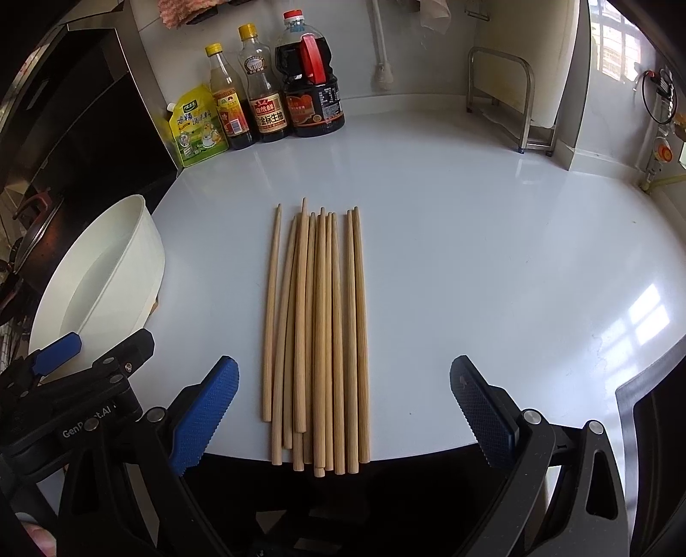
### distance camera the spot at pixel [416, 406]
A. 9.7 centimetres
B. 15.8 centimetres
B

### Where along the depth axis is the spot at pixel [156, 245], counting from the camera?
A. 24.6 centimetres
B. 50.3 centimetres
A

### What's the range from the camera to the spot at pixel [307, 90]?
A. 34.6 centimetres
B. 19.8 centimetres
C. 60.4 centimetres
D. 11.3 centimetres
A

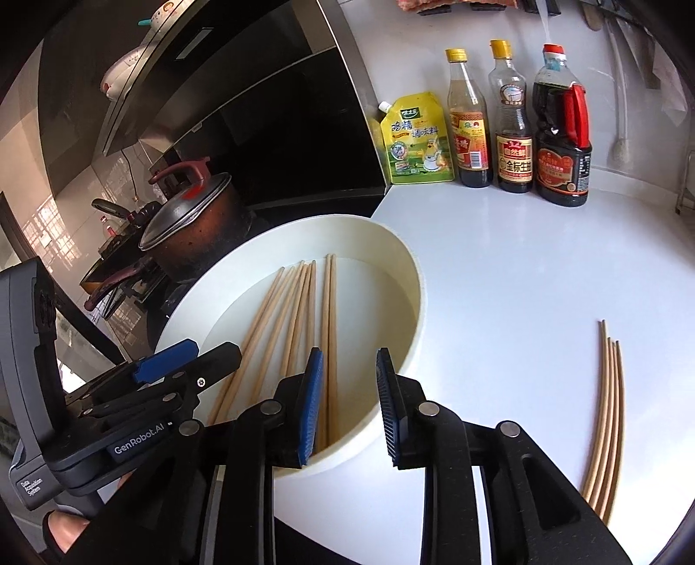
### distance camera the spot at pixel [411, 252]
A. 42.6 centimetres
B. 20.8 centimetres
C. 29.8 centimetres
B

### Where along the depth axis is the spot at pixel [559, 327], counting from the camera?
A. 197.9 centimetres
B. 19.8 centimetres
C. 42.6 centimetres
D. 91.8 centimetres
B

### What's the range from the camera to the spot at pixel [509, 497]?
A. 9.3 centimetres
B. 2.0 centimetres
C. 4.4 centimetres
C

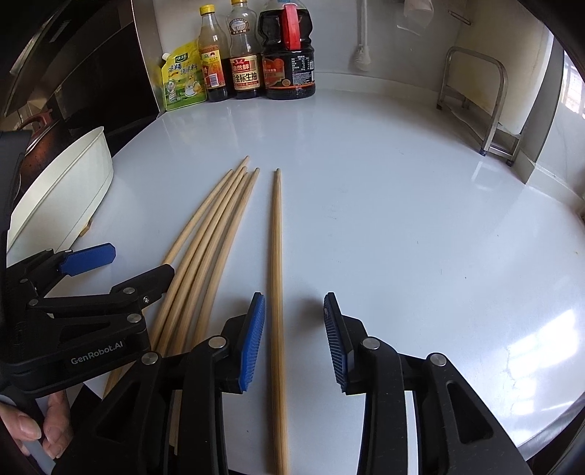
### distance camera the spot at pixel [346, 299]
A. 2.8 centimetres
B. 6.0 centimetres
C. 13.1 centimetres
C

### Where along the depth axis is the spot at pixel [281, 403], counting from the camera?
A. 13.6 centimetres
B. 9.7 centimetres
B

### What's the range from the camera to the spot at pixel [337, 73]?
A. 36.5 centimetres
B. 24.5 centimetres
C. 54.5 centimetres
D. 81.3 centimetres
A

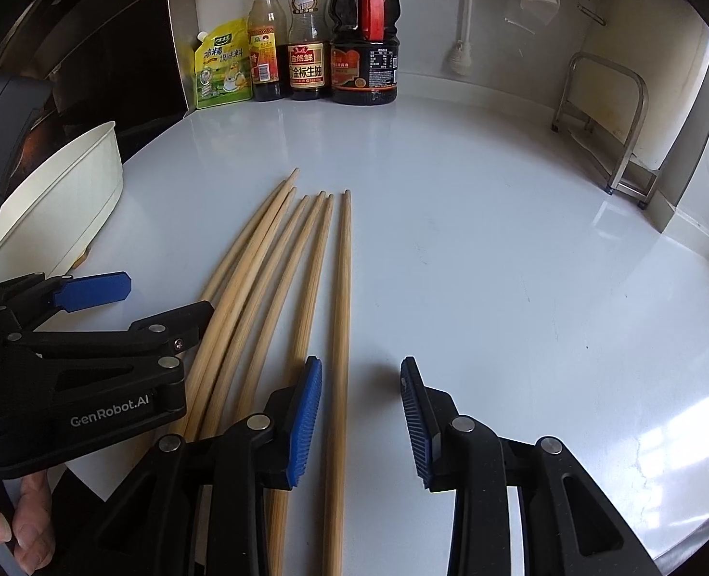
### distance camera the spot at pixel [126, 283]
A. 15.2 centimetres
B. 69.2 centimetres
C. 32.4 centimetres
A

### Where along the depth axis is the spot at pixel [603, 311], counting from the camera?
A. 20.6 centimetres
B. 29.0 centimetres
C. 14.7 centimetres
C

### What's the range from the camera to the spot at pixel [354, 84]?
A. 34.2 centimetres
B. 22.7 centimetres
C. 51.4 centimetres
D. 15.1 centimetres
A

